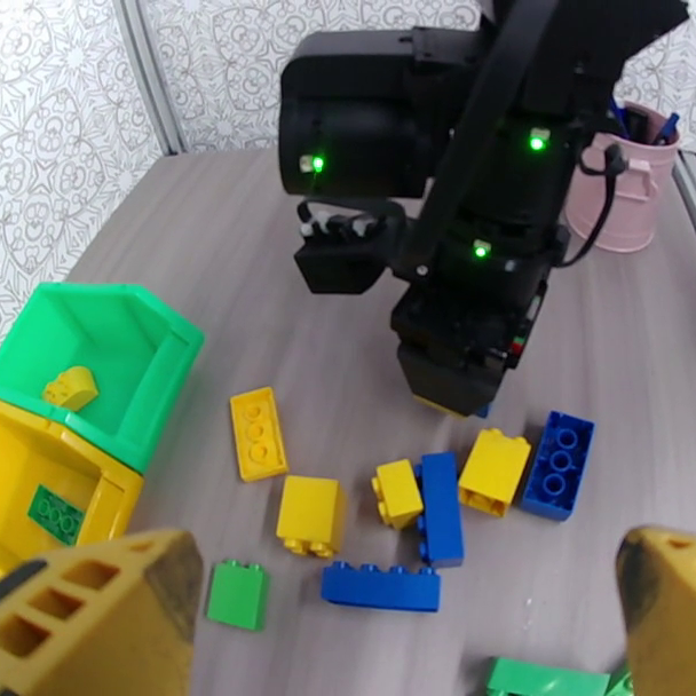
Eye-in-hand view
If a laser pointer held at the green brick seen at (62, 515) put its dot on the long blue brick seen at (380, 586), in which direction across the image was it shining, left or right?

right

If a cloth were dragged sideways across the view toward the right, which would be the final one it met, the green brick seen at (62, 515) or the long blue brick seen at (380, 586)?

the long blue brick

